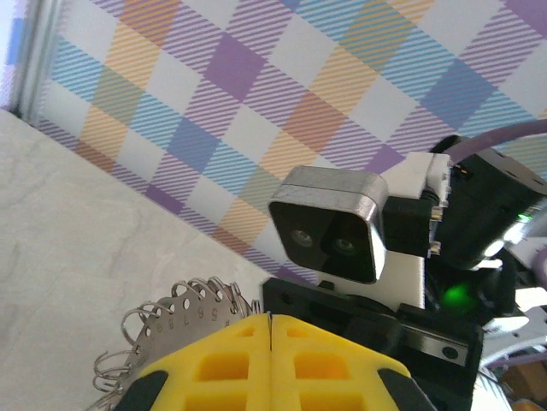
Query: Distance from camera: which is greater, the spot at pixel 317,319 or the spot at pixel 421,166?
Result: spot at pixel 317,319
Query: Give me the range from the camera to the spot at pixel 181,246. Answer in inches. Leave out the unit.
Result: 24.6
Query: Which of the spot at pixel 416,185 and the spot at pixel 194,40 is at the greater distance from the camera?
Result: spot at pixel 194,40
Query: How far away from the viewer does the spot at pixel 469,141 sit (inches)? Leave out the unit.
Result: 7.1
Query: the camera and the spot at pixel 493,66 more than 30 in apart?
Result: No.
